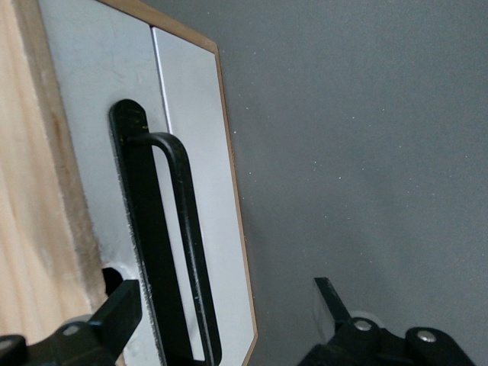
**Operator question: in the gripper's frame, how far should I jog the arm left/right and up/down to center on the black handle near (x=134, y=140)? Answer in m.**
left: 0.053 metres; up: 0.088 metres

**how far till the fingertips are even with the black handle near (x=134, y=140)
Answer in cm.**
approximately 1.1 centimetres

